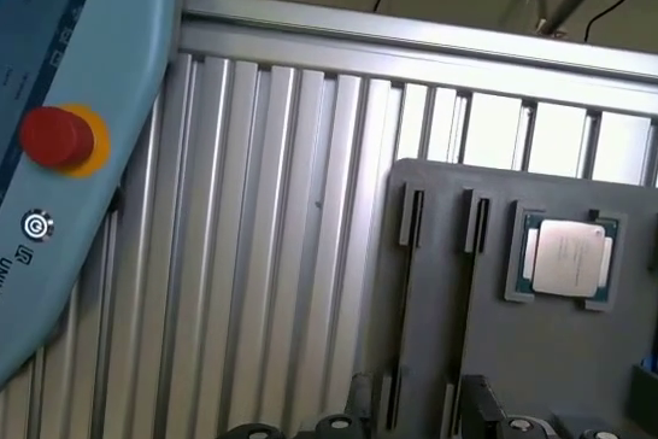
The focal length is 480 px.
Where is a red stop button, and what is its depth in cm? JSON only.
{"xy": [58, 140], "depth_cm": 22.6}
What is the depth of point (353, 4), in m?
1.089
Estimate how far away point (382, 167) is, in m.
0.290
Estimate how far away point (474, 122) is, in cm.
28.7
